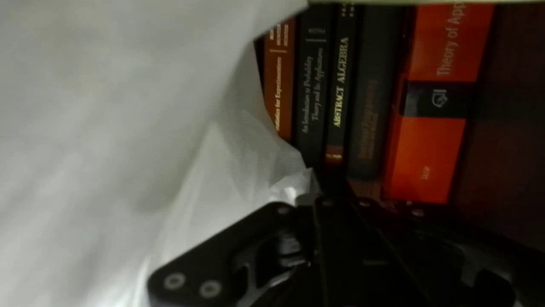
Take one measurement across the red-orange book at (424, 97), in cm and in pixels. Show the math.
True span ≈ 5.5 cm
Endpoints: (397, 91), (467, 108)
Span in pixels = √((467 - 397)² + (108 - 91)²) = 72 px
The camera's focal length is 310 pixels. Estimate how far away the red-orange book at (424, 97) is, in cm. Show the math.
Distance from the camera = focal length × true span / span in pixels = 310 × 5.5 / 72 = 23.7 cm
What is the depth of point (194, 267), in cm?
8.8
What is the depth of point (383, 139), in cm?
28.8
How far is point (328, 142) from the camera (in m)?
0.312
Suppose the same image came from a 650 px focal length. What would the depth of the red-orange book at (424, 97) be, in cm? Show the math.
Distance from the camera = focal length × true span / span in pixels = 650 × 5.5 / 72 = 49.7 cm
